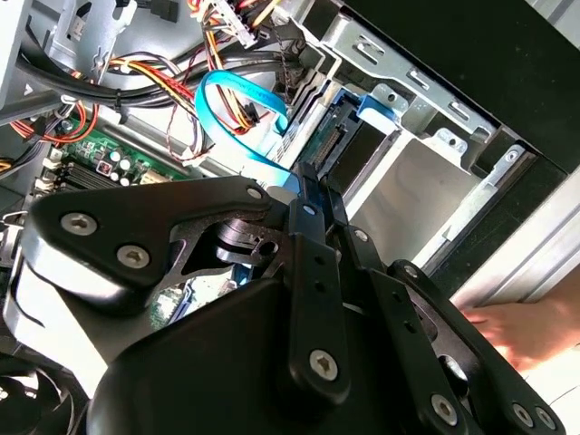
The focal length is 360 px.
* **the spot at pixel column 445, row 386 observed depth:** 7.2 centimeters
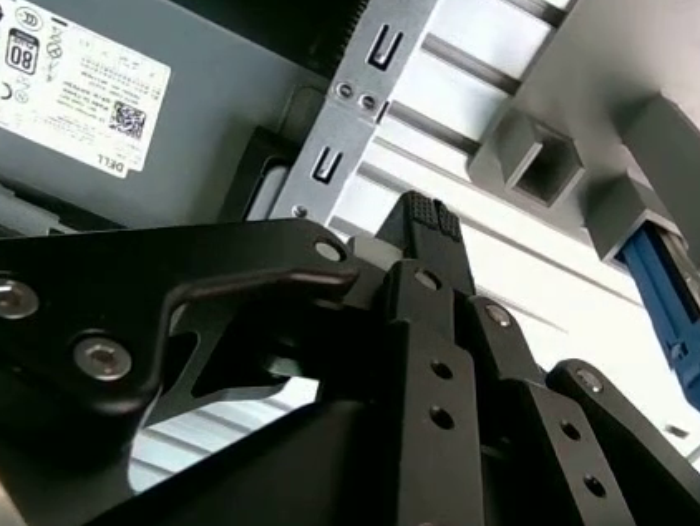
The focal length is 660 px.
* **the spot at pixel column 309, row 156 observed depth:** 19.1 centimeters
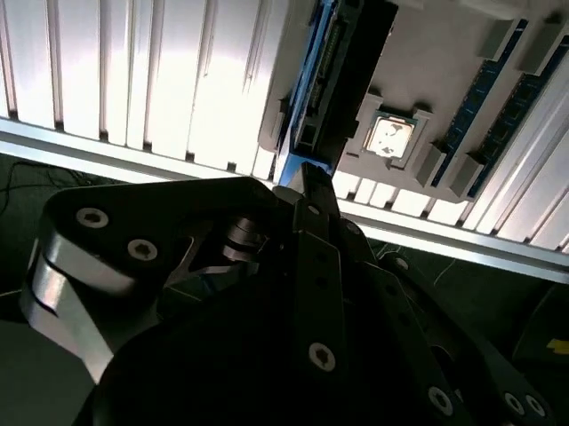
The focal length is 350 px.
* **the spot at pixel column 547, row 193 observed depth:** 34.2 centimeters
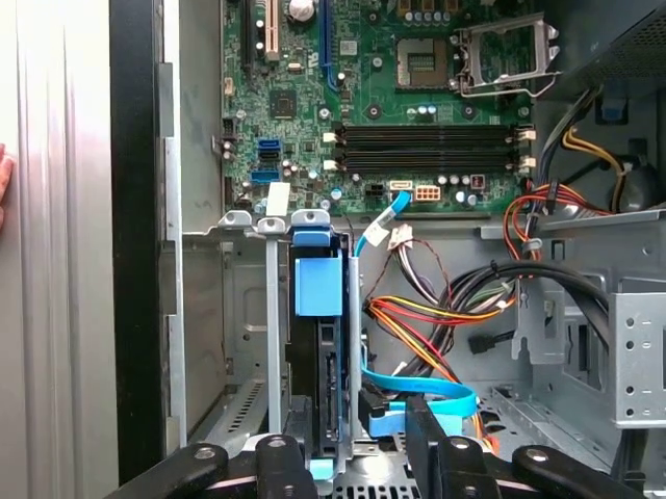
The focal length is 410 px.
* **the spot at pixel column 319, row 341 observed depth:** 19.1 centimeters
